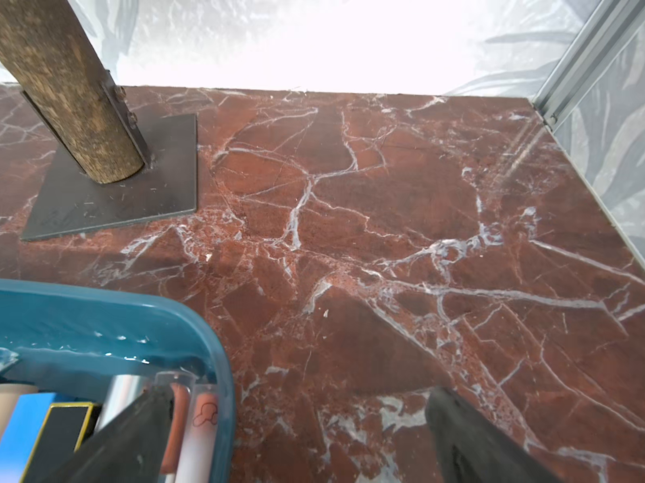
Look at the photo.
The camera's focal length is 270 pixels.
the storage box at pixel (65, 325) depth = 14.6 centimetres
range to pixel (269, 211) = 24.3 centimetres
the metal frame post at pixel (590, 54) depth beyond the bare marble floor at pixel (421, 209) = 8.8 centimetres
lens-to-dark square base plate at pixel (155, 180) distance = 24.7 centimetres
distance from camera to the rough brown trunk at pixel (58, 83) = 17.1 centimetres
